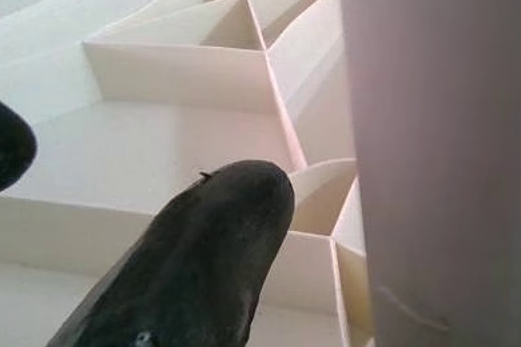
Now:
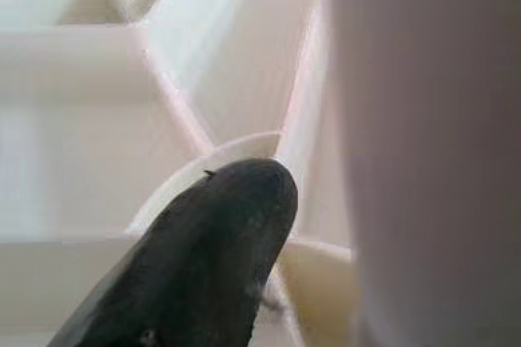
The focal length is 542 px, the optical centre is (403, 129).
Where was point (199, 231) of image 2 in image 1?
on the gripper
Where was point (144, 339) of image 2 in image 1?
on the gripper
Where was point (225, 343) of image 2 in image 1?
on the gripper
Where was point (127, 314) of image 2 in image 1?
on the gripper
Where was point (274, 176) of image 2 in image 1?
on the gripper
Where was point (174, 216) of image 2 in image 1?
on the gripper
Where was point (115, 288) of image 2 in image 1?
on the gripper
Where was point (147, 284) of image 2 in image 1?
on the gripper
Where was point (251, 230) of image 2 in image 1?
on the gripper
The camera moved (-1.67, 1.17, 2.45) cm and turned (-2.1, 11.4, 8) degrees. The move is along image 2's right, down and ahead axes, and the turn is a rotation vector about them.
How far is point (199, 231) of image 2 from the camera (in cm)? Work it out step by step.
Same point in image 1: it moves with the camera, so can't triangulate
Estimated depth ≈ 7.1 cm
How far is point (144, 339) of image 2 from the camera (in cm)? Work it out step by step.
Same point in image 1: it moves with the camera, so can't triangulate
Estimated depth ≈ 5.9 cm
